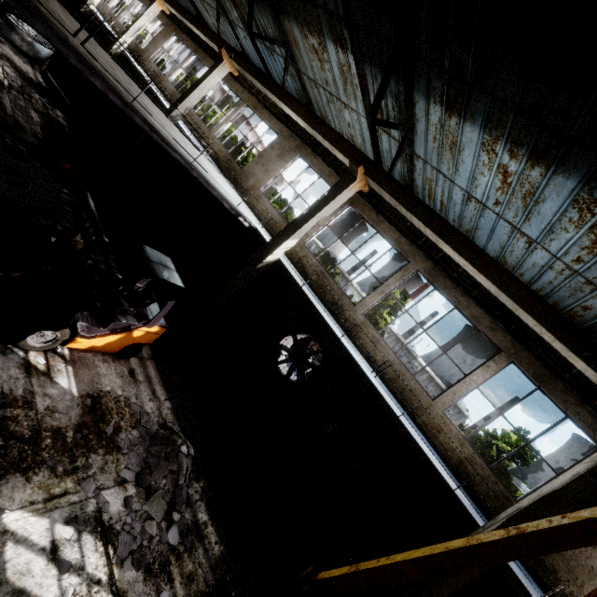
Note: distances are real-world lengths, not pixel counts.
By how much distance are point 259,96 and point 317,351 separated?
47.8ft

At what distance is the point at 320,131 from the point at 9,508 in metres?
11.6

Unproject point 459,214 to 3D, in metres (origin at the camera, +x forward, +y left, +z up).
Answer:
(9.80, -5.29, 2.77)

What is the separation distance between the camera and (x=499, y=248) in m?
9.21

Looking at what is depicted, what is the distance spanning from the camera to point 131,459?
18.1 ft

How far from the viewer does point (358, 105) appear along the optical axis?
10.6 m

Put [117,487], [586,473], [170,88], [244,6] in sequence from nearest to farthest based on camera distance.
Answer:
[117,487] < [586,473] < [244,6] < [170,88]

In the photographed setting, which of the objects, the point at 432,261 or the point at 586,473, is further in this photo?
the point at 432,261

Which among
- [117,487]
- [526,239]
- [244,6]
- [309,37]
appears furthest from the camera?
[244,6]

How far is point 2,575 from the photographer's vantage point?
3.37 metres

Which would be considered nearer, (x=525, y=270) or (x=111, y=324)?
(x=111, y=324)

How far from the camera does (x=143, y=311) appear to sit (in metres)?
6.77

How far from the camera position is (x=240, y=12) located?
404 inches

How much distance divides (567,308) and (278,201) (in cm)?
2954

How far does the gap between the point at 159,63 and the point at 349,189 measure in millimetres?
71912

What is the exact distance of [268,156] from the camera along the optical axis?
601 inches

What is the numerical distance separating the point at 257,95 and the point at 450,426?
60.6 feet

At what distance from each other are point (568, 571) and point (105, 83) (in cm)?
1521

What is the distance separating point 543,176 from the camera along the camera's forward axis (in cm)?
612

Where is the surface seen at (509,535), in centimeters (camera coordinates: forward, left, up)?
(481, -341, -383)

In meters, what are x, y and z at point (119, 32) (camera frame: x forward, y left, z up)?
(26.30, 15.74, 23.46)

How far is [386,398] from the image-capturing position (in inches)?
317
